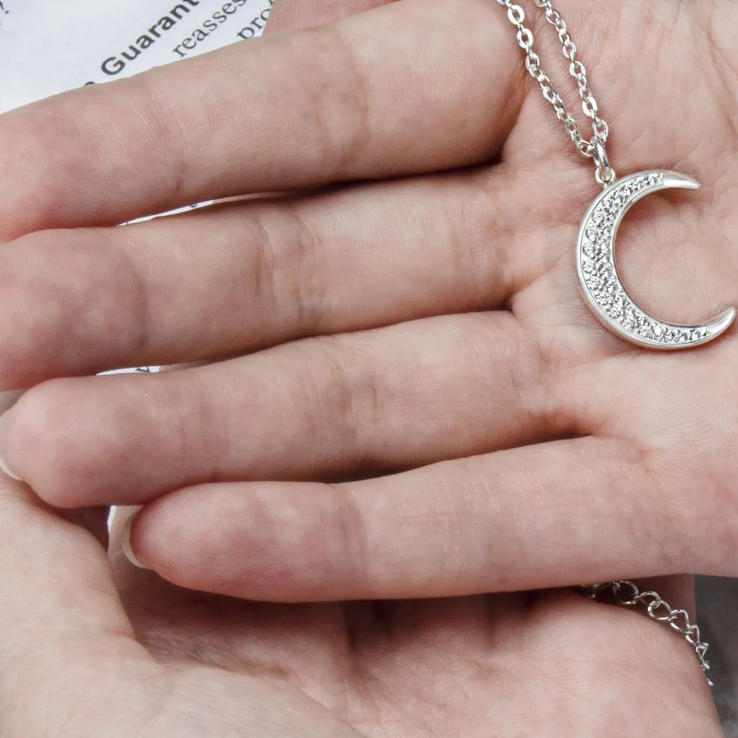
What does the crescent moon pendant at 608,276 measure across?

Around 1.9cm.

